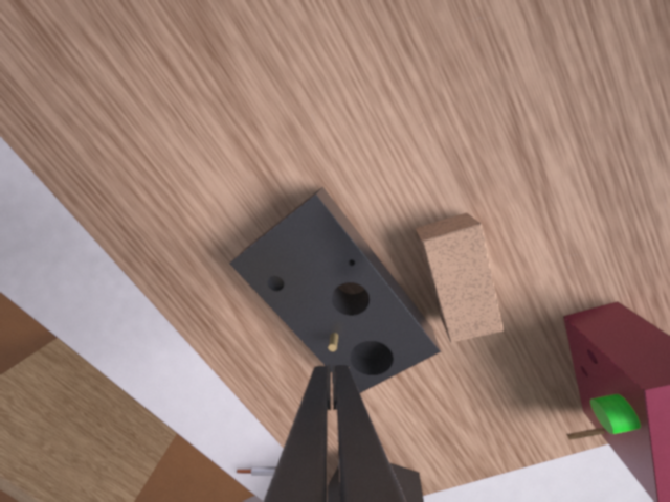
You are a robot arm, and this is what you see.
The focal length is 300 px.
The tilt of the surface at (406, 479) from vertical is 0°.
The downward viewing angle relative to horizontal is 68°.
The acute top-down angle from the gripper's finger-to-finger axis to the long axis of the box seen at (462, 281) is 71°.
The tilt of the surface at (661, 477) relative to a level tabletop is 1°.
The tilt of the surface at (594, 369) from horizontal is 90°.
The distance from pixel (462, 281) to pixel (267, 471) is 11 inches.
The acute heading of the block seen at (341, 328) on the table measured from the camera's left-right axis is 52°.
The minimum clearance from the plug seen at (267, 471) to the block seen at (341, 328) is 6 inches.
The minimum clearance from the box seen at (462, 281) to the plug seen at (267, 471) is 9 inches.
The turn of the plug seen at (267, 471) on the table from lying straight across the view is 7°.
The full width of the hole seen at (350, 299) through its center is 1 inch.
